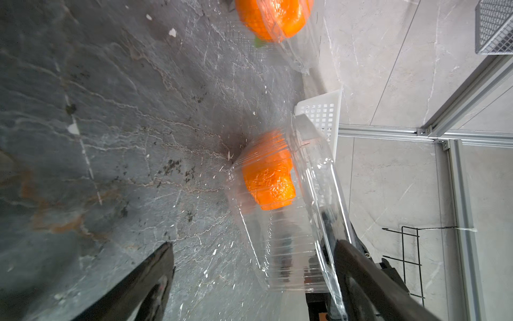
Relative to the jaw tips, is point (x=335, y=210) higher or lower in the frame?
Higher.

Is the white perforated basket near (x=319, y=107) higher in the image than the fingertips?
Yes.

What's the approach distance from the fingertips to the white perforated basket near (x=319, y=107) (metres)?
Approx. 0.350 m.

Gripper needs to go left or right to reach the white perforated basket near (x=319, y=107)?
Right.

